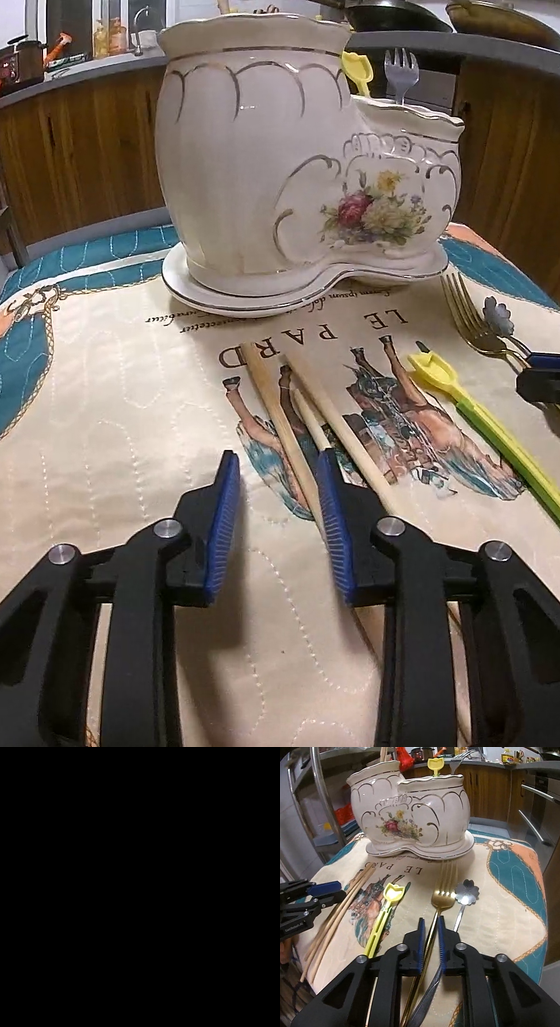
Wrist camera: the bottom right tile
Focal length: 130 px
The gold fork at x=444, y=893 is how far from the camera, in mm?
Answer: The gold fork at x=444, y=893 sits about 150 millimeters away.
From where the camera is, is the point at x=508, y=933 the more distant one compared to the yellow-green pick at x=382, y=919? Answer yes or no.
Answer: No.
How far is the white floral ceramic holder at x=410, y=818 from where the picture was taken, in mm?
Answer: Roughly 138 millimeters from the viewpoint.
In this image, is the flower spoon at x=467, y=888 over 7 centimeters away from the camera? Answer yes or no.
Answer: Yes.
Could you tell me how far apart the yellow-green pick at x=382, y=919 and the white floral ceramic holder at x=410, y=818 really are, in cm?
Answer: Roughly 11.7 centimeters.
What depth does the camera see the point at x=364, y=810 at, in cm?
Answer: 14.4 centimeters, roughly.
